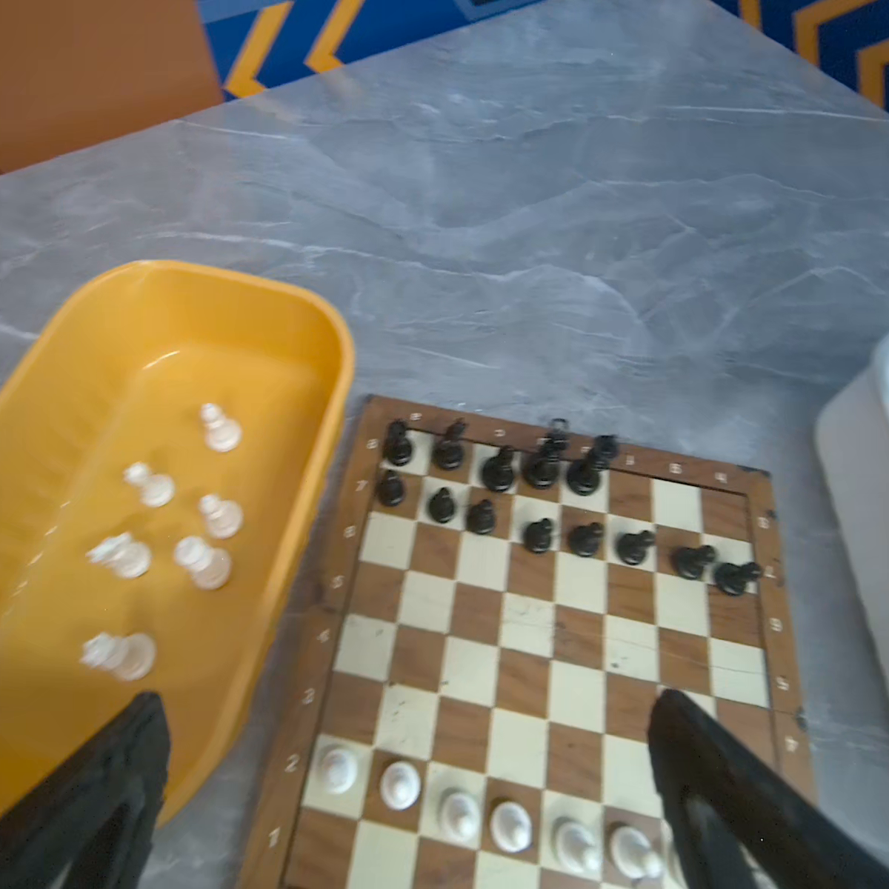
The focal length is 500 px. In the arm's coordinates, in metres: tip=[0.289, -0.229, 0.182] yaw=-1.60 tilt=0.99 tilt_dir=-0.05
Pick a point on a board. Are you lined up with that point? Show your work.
Board: at (485, 661)
Spot straight below the gripper: (397, 735)
Error right in the picture ≈ 0.042 m
Error up in the picture ≈ 0.028 m
Picture right, in the arm's axes = (cos(yaw), sin(yaw)) = (cos(-1.60), sin(-1.60)) = (-0.029, -1.000)
Picture up, in the arm's axes = (-sin(yaw), cos(yaw)) = (1.000, -0.029)
Move = error right · picture right + error up · picture up = 0.042 · (-0.029, -1.000) + 0.028 · (1.000, -0.029) = (0.027, -0.043) m
New position = tip + move = (0.289, -0.229) + (0.027, -0.043) = (0.316, -0.272) m
Length of the move = √(0.027² + (-0.043)²) = 0.051 m
Lined up (within 0.02 m)? 0.051 ≥ 0.02, so no
